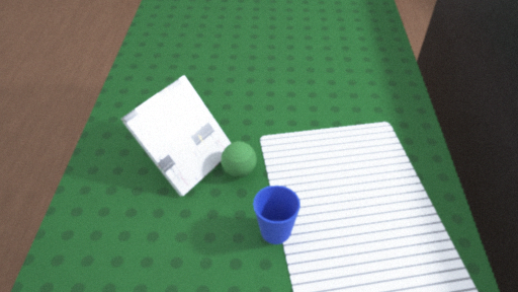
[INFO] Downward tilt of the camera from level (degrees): 46 deg
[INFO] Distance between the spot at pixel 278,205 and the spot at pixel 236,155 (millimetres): 123 mm
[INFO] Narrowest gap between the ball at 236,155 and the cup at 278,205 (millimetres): 90 mm
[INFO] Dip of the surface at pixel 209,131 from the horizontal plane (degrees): 48 deg
